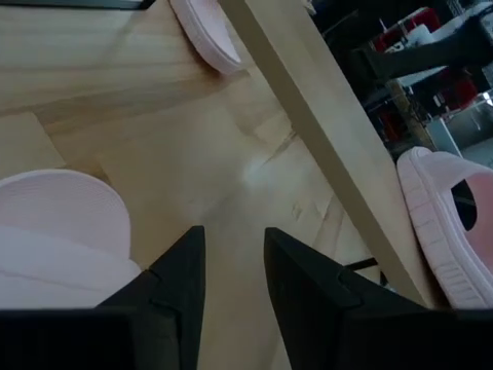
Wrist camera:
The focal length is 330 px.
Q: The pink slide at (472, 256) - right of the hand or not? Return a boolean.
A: True
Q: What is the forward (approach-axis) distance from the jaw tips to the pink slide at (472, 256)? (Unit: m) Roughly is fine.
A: Looks like 0.09 metres.
